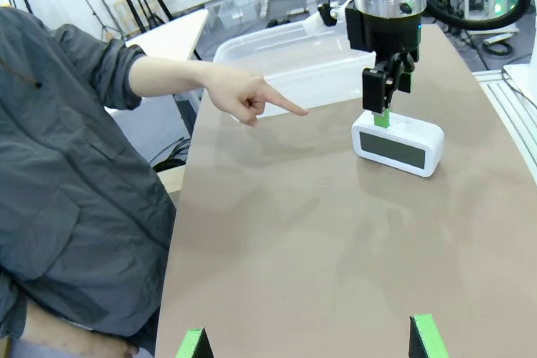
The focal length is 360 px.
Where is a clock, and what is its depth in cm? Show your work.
Pixel: (409, 145)
Edge pixels: (353, 127), (441, 155)
Size in the image = √((441 − 353)² + (155 − 127)²) = 92 px
True size ≈ 13.9 cm
Depth = focal length × true size ÷ size in the image = 360 × 13.9 ÷ 92 = 54.4 cm
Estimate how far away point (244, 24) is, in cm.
310.2
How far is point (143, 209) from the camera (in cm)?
59.7
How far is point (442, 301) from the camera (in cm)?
43.2
